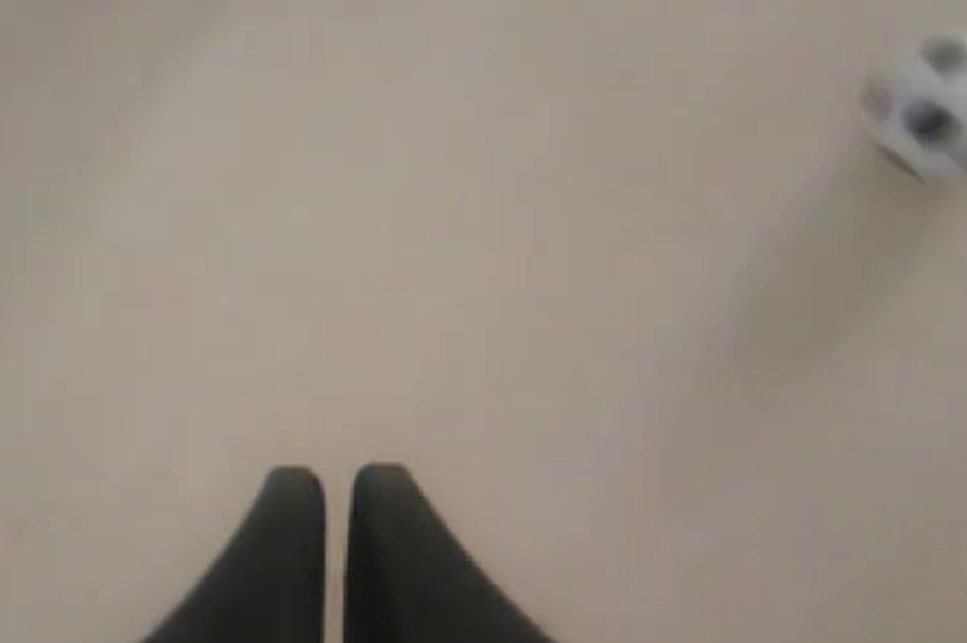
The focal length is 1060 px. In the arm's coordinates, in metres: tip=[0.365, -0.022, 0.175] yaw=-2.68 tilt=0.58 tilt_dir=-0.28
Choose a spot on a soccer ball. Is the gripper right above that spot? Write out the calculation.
Soccer ball: pixel (950, 111)
Spot straight below the gripper: (653, 439)
Offset right in the image ~ 0.070 m
Offset up in the image ~ 0.080 m
Image right, in the arm's axes = (cos(yaw), sin(yaw)) = (cos(-2.68), sin(-2.68)) = (-0.895, -0.445)
Image up, in the arm's axes = (-sin(yaw), cos(yaw)) = (0.445, -0.895)
Move = offset right * image right + offset up * image up = 0.070 * (-0.895, -0.445) + 0.080 * (0.445, -0.895) = (-0.027, -0.103) m
New position = tip + move = (0.365, -0.022) + (-0.027, -0.103) = (0.338, -0.125) m
Distance to move = sqrt((-0.027)**2 + (-0.103)**2) = 0.106 m
Lined up (within 0.02 m)? 0.106 >= 0.02, so no
